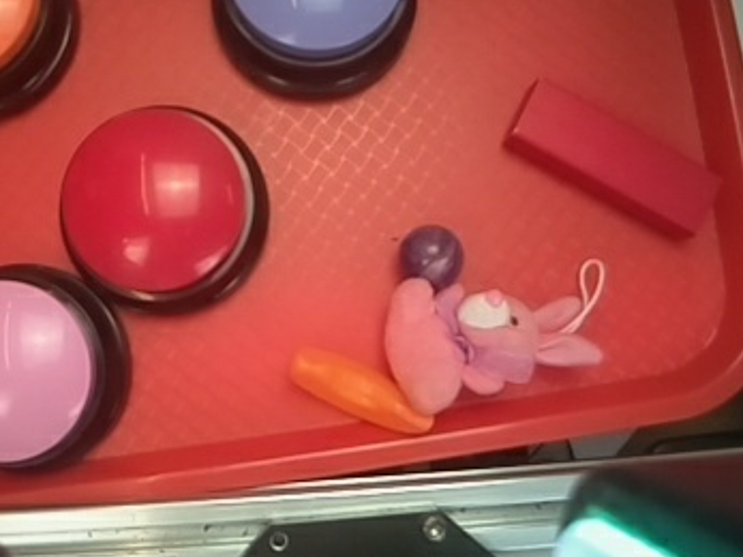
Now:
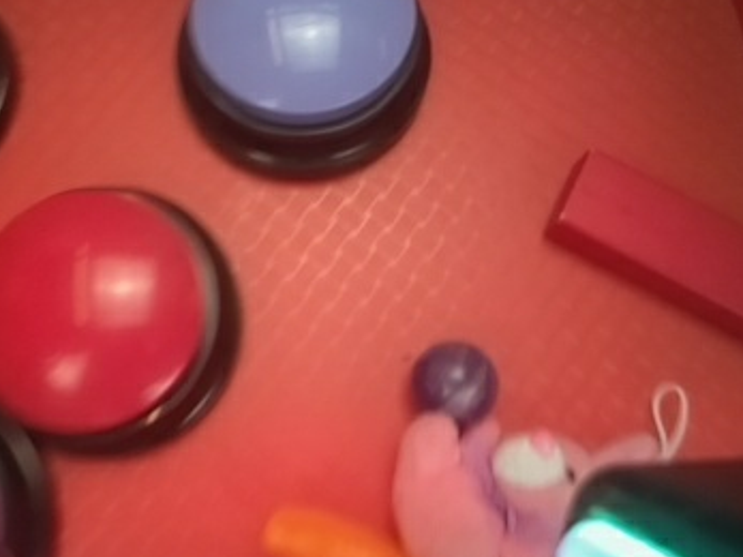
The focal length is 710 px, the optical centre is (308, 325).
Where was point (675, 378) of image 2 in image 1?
[597, 255]
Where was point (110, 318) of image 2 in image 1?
[169, 209]
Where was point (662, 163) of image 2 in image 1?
[597, 88]
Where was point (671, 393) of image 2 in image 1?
[593, 266]
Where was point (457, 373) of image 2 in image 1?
[433, 249]
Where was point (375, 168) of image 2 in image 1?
[371, 91]
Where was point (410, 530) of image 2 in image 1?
[397, 363]
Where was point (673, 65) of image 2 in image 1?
[610, 6]
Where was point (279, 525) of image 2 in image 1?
[300, 363]
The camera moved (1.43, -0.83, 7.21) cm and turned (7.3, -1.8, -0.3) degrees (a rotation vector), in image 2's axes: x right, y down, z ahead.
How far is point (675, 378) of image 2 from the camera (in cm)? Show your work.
In image 1: (597, 255)
Lens distortion: too large to triangulate
Depth by eye ~ 22.9 cm
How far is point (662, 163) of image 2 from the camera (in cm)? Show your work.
In image 1: (597, 88)
Lens distortion: too large to triangulate
Depth by eye ~ 24.3 cm
